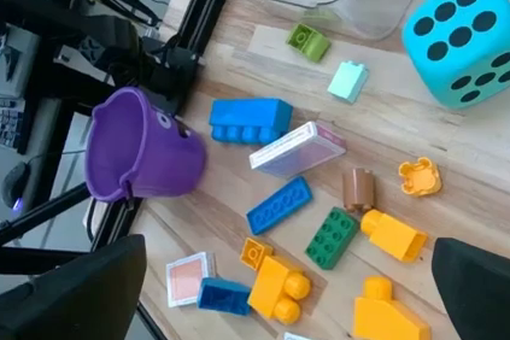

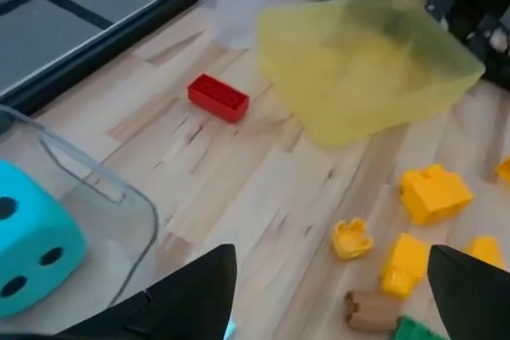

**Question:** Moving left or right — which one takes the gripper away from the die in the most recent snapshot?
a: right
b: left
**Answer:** a

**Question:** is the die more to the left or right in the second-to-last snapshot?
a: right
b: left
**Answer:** a

